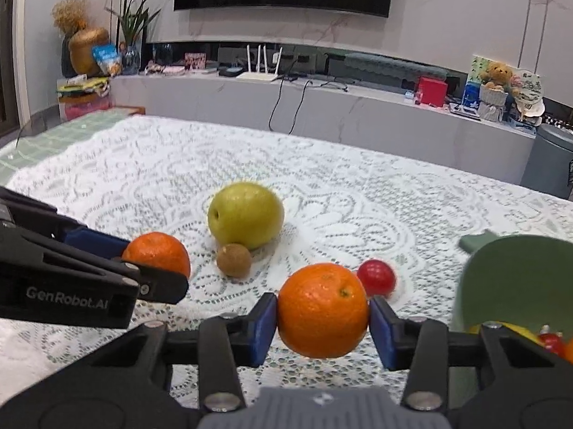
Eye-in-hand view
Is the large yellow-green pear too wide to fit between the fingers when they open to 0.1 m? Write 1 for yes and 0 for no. 0
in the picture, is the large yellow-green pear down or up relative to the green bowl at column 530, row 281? up
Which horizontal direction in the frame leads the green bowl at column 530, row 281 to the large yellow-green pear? left
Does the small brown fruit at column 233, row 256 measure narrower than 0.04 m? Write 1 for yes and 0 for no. 1
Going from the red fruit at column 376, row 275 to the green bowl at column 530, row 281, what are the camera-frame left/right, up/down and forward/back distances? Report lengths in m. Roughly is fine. right by 0.12 m, down by 0.00 m, back by 0.04 m
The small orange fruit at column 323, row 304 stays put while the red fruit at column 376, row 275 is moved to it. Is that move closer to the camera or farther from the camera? closer
